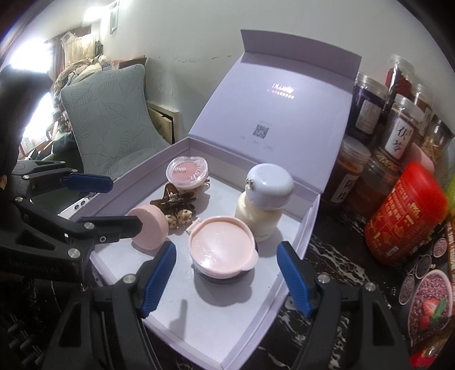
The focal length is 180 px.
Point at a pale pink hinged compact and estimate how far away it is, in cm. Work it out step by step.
Location: (221, 244)
Edge pixels: (190, 252), (254, 241)
Apparent span = √((254 − 190)² + (252 − 241)²) = 65 px
Actual span ≈ 5.8 cm
Depth = focal length × actual span / apparent span = 180 × 5.8 / 65 = 16.1 cm
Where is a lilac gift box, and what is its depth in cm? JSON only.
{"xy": [280, 106], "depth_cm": 22.9}
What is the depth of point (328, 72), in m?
0.208
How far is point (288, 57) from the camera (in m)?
0.234
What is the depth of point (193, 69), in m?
0.559
